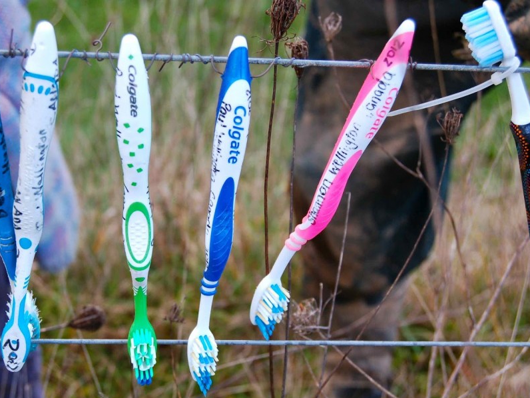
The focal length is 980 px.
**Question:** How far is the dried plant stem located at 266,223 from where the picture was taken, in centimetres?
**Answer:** Estimated at 55.9cm.

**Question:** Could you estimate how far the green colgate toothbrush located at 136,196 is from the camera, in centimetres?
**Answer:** Estimated at 51.5cm.

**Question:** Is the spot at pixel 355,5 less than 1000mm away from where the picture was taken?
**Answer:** yes

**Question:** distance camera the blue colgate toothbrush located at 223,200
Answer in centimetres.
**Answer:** It's roughly 51.6cm from the lens.

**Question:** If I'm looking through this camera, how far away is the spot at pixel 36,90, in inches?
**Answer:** Roughly 18.9in.

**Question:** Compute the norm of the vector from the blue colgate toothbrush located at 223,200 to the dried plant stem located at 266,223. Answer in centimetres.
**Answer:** About 5.2cm.

